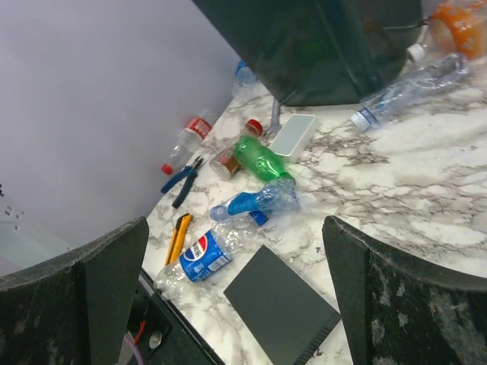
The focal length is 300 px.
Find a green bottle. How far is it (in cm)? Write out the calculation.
Pixel: (256, 157)
Opposite edges: (253, 173), (271, 150)
Span in pixels = sqrt((271 - 253)^2 + (173 - 150)^2) = 29 px
Actual span: about 5.5 cm
Distance = focal length * actual span / span in pixels = 300 * 5.5 / 29 = 56.9 cm
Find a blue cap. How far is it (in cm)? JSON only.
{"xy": [257, 216], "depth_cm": 52.2}
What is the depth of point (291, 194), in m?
0.471
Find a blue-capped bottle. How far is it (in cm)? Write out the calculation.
Pixel: (215, 249)
Opposite edges: (199, 238), (223, 266)
Span in pixels = sqrt((223 - 199)^2 + (266 - 238)^2) = 37 px
Actual span: about 6.5 cm
Distance = focal length * actual span / span in pixels = 300 * 6.5 / 37 = 52.7 cm
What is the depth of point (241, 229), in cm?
53.6
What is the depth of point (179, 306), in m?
0.544
